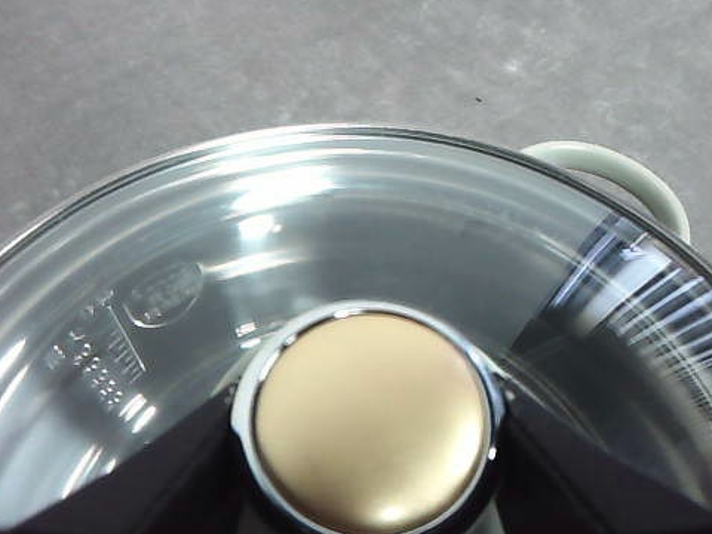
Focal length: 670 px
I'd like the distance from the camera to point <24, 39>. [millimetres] 448 millimetres
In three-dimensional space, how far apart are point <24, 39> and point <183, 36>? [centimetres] 10.3 centimetres
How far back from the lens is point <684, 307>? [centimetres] 19.0 centimetres
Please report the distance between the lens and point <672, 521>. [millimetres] 78 millimetres
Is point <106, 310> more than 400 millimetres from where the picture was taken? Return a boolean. False
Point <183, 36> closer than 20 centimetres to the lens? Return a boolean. False
